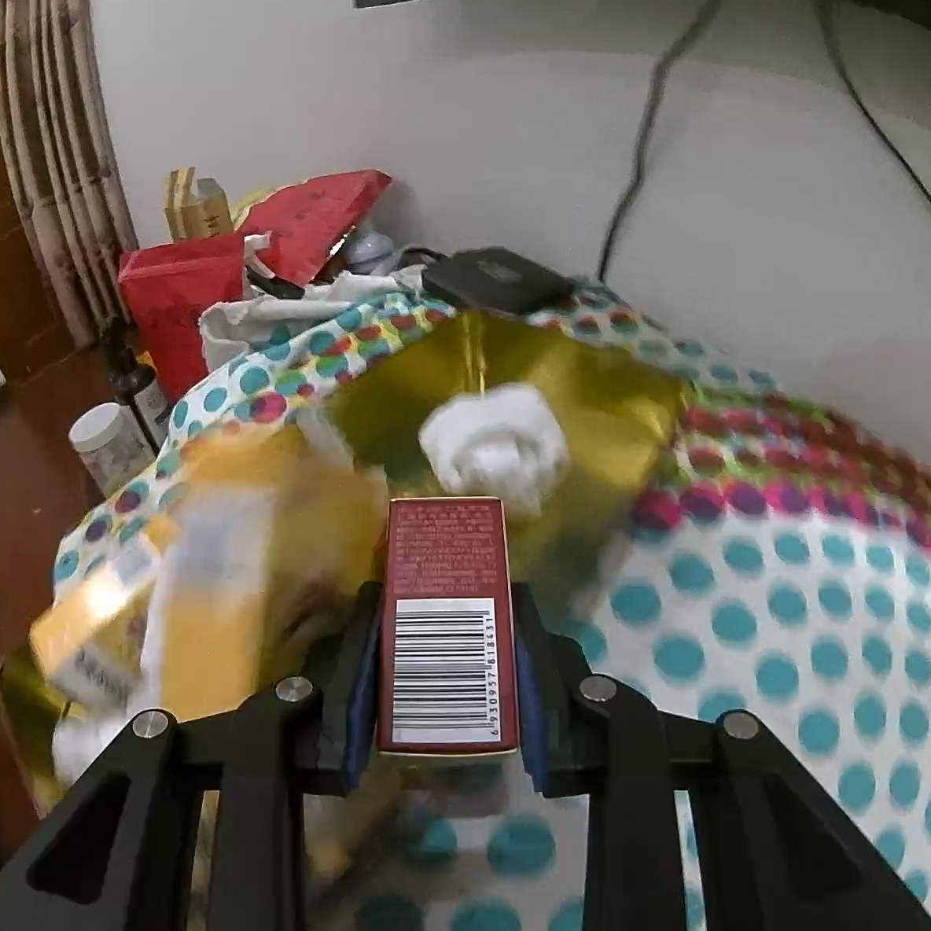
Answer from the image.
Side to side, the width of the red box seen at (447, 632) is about 0.028 m.
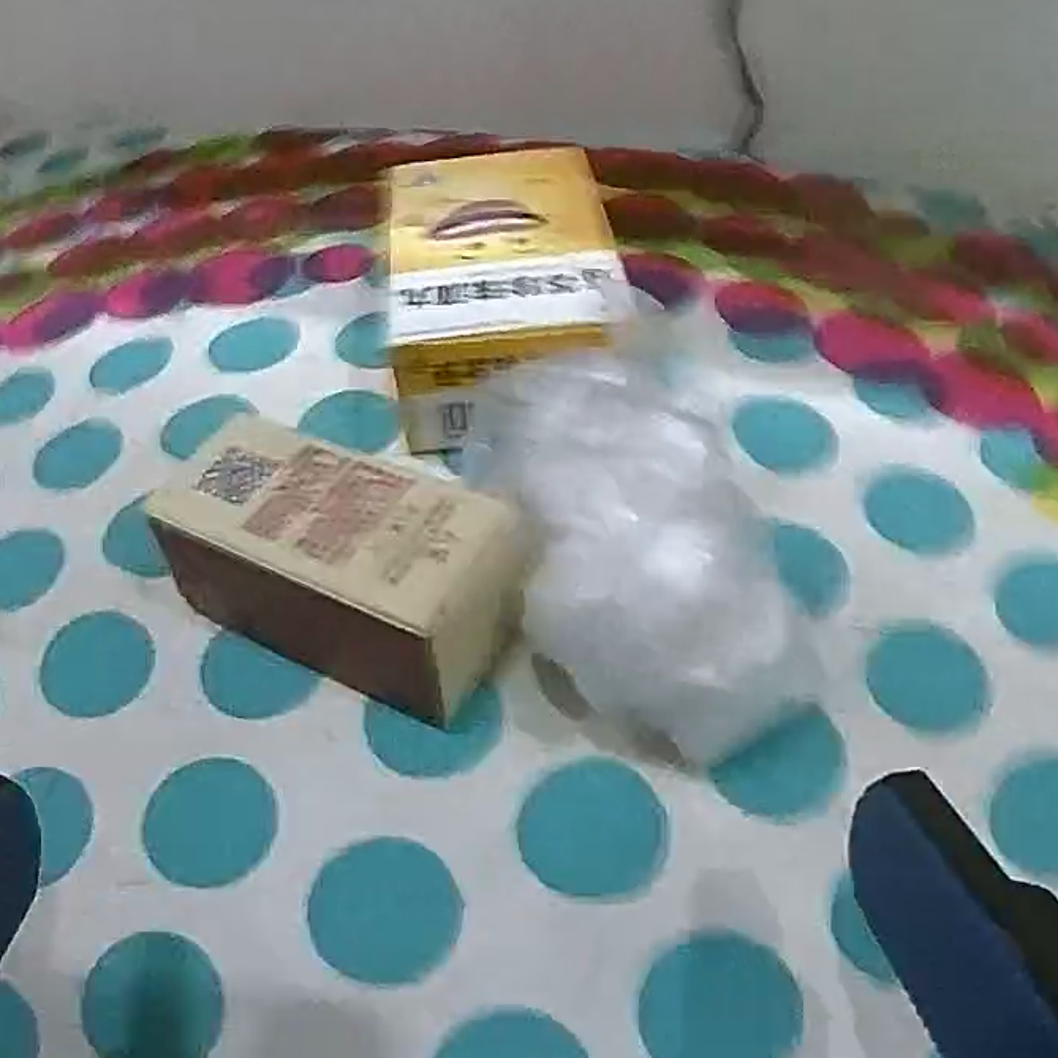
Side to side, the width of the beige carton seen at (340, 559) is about 0.040 m.
